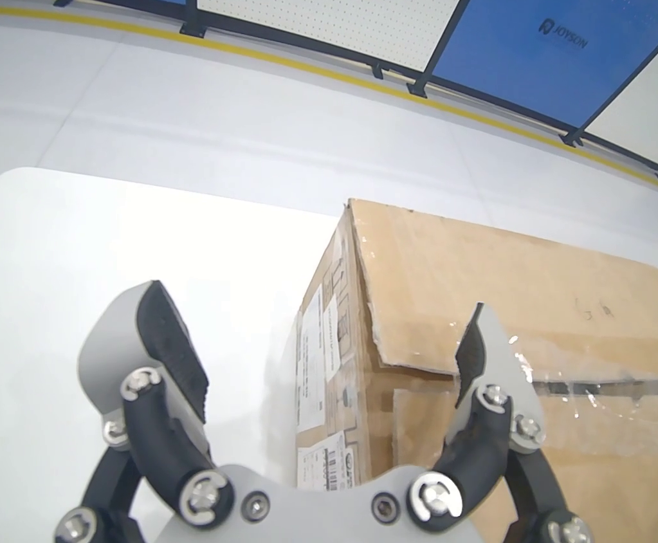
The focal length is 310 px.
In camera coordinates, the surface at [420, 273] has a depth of 170 mm.
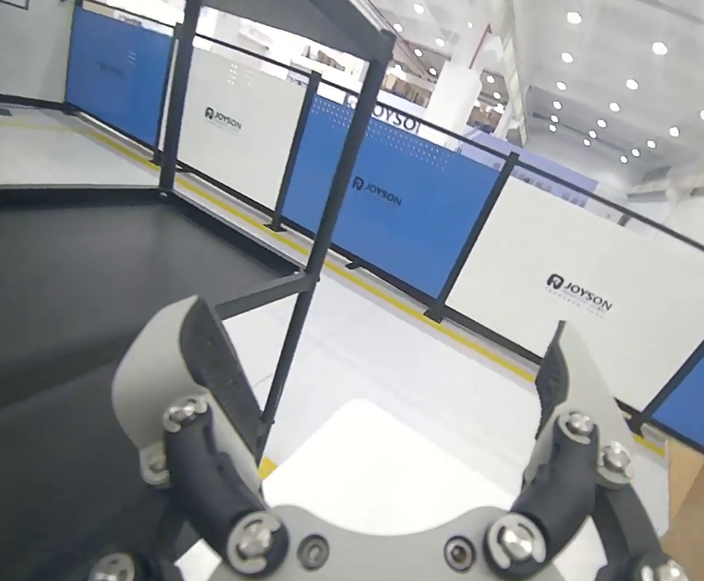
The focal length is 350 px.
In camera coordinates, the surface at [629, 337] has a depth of 1928 mm.
